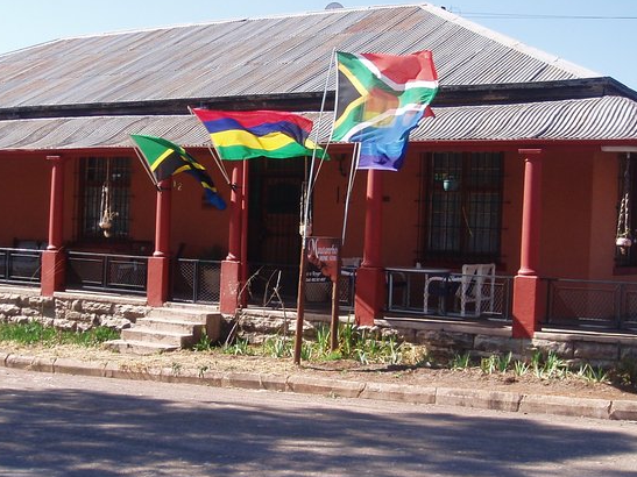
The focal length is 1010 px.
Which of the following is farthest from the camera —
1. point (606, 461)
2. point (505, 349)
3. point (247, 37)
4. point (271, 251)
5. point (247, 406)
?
point (247, 37)

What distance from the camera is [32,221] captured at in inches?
814

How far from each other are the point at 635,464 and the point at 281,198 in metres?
10.6

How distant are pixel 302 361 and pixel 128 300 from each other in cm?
401

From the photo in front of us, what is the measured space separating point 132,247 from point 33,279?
1997mm

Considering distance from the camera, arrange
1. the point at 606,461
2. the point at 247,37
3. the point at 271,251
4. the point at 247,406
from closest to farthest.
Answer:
the point at 606,461
the point at 247,406
the point at 271,251
the point at 247,37

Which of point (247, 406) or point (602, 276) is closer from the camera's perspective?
point (247, 406)

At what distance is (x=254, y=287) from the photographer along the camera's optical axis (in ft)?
53.8

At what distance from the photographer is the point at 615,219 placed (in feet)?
52.4

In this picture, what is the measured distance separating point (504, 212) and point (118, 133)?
6.75m

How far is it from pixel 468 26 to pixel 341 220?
4.60m

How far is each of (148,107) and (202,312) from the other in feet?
15.2

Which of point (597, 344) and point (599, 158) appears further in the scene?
point (599, 158)

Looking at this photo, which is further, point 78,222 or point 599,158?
point 78,222

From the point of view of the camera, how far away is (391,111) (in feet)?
43.5

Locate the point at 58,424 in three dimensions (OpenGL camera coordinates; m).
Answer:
(-2.54, -1.82, -9.76)

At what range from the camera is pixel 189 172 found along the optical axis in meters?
15.5

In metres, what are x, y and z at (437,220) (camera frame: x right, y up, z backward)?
(1.91, 0.29, -16.41)

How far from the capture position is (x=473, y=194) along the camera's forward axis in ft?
53.1

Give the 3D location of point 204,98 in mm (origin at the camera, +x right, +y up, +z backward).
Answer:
(-1994, 2451, -17568)

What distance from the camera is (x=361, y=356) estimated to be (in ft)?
45.8

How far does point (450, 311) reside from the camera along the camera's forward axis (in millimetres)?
15095

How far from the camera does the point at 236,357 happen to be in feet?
48.1
